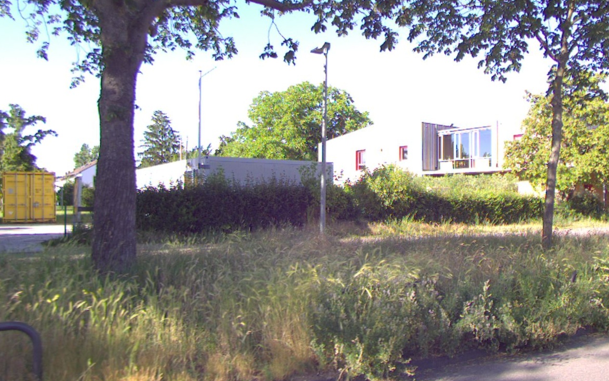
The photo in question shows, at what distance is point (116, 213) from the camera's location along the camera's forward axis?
631 centimetres

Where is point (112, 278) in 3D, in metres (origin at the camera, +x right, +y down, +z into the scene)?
(-2.09, 0.93, 5.70)

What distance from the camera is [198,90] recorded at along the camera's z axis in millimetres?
20178

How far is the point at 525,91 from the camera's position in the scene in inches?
1056

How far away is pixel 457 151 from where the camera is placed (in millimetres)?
43289

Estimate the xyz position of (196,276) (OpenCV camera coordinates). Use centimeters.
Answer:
(-114, 87, 548)

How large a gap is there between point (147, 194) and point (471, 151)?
1287 inches

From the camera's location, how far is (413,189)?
66.3 feet

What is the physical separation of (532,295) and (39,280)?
19.1 ft

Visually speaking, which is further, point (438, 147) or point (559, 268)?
point (438, 147)

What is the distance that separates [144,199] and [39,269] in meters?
9.65

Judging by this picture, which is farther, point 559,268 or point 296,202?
point 296,202

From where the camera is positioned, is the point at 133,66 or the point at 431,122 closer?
the point at 133,66

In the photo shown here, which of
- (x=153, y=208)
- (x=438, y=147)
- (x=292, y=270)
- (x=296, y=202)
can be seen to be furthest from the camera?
(x=438, y=147)

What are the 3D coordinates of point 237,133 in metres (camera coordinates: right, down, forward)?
(-8.82, -7.18, 68.07)

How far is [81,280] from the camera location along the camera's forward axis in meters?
5.80

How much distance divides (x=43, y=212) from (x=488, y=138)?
1251 inches

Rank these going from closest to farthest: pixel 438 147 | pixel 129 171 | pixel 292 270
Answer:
1. pixel 292 270
2. pixel 129 171
3. pixel 438 147

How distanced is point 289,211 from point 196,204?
3.20 m

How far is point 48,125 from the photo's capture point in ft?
164

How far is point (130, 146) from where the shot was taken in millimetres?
6727

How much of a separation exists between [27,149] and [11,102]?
4.63 m

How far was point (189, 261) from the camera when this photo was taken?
266 inches
